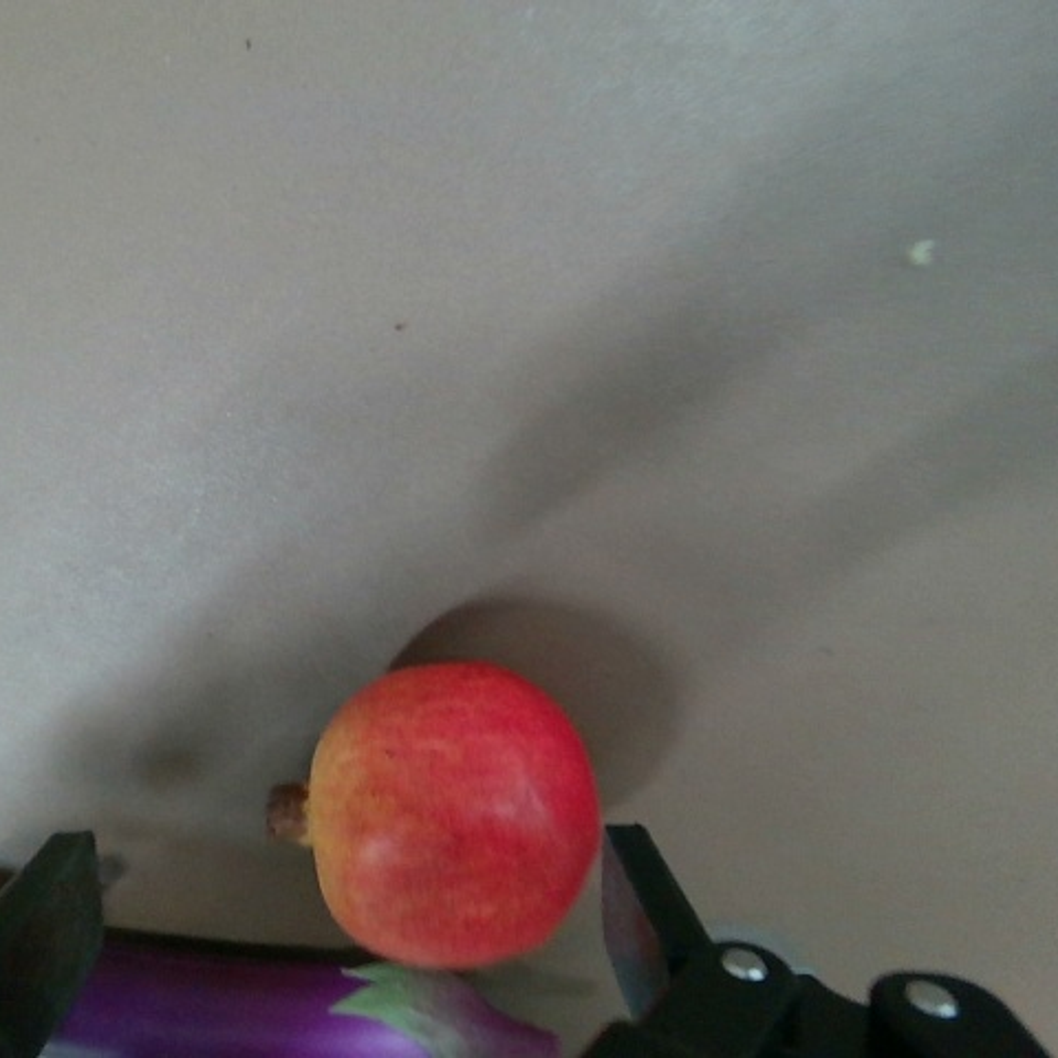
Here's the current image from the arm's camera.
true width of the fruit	7.4cm
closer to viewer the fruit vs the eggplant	The fruit
